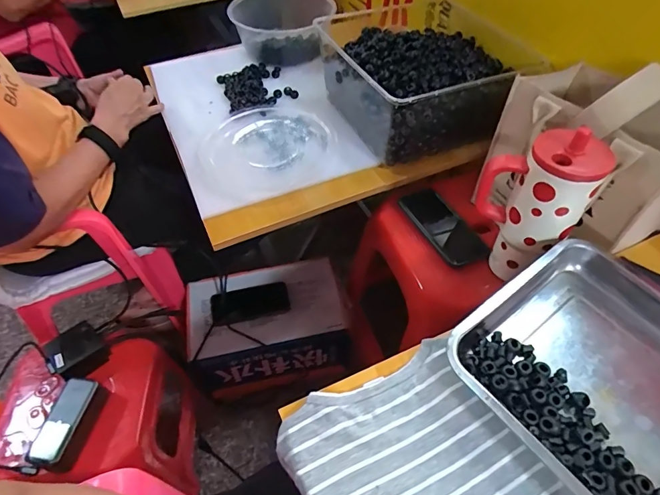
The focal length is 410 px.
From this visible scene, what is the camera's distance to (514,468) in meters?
0.385

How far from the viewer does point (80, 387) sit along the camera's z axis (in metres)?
0.655

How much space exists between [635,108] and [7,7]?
1389 mm

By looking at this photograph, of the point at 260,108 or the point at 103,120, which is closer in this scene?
the point at 103,120

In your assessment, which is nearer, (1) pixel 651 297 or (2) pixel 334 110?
(1) pixel 651 297

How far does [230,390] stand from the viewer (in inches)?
36.00

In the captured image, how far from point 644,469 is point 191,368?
2.351 ft

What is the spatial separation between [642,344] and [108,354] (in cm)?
78.7

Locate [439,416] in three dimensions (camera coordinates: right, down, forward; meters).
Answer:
(0.110, 0.171, 0.415)

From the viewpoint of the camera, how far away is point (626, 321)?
476mm

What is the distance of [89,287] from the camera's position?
30.68 inches

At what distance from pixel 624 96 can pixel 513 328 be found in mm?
292

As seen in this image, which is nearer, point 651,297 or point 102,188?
point 651,297

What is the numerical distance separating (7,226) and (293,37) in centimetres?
64.0

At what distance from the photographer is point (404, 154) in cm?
70.0

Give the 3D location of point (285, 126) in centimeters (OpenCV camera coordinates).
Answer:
(-8.2, -22.4, 76.5)

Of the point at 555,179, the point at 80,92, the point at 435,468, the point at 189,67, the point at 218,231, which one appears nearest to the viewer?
the point at 435,468

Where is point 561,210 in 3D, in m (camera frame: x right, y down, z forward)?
(0.270, -0.043, 0.485)

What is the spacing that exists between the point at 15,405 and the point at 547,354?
31.47 inches

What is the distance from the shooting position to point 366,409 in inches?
16.56

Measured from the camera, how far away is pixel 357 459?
15.44 inches

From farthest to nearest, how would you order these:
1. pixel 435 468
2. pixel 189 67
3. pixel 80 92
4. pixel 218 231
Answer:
pixel 189 67 > pixel 80 92 > pixel 218 231 > pixel 435 468

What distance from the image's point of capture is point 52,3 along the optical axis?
110.4 centimetres
